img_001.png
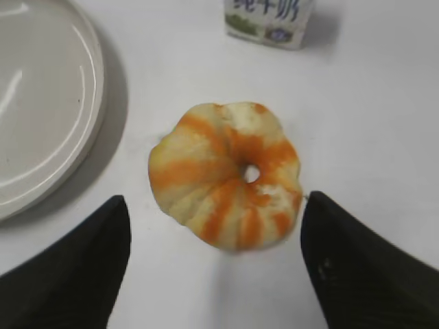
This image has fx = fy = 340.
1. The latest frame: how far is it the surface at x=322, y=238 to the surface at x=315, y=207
around 1.0cm
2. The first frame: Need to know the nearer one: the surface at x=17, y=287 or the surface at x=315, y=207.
the surface at x=17, y=287
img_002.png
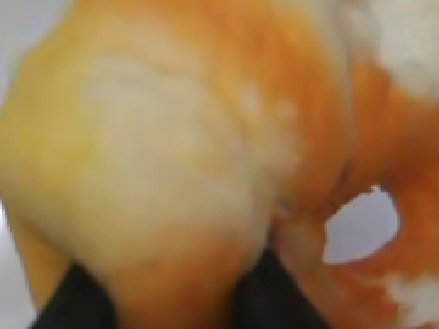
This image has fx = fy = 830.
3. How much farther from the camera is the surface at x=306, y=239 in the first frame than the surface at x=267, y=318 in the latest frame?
2.4cm
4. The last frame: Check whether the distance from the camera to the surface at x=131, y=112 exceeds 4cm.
yes
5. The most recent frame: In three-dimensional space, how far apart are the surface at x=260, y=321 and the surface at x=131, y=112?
around 2.9cm
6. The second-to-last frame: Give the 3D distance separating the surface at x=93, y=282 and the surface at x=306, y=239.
around 6.9cm
